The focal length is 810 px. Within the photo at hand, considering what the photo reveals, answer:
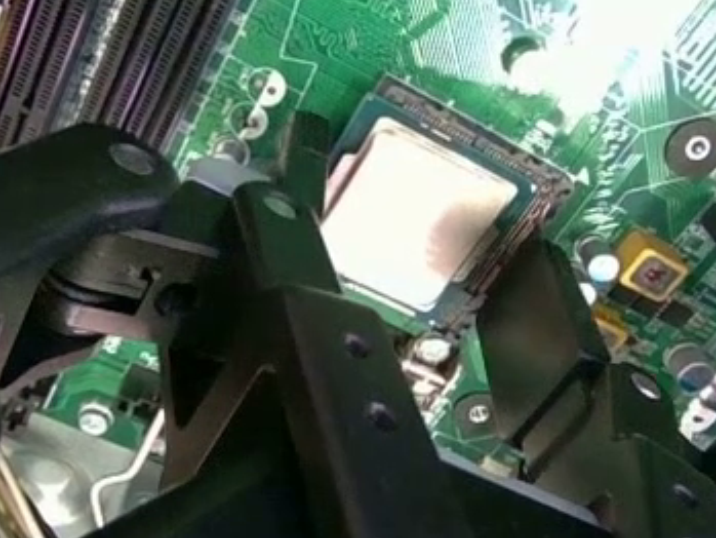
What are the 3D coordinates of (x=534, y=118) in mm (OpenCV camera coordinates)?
(33, -28, 153)

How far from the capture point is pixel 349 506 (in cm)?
7.0

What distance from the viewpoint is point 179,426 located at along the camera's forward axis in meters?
0.107

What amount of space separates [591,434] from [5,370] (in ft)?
0.260

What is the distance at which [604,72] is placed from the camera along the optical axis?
149 mm

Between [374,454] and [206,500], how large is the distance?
16 mm

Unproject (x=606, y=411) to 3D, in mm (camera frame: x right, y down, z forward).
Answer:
(35, 20, 115)

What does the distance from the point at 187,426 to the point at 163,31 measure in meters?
0.071

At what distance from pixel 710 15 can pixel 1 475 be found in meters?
0.181

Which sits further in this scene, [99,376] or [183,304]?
[99,376]

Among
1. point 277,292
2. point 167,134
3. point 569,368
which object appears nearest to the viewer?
point 277,292

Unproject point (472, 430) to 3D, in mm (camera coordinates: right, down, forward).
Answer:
(27, 38, 193)

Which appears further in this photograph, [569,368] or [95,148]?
[569,368]

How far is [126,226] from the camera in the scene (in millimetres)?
100

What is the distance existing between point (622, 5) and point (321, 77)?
0.055m

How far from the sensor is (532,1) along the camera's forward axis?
14.2 centimetres

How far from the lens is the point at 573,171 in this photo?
15.9 cm

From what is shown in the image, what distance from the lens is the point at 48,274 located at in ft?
0.333

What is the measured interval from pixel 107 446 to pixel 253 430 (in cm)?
12.9

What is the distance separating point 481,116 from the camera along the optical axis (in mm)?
153

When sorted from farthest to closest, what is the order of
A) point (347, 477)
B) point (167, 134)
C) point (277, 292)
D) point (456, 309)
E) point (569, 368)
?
point (456, 309) > point (167, 134) > point (569, 368) > point (277, 292) > point (347, 477)

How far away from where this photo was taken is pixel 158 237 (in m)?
0.104

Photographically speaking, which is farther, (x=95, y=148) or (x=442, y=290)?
(x=442, y=290)
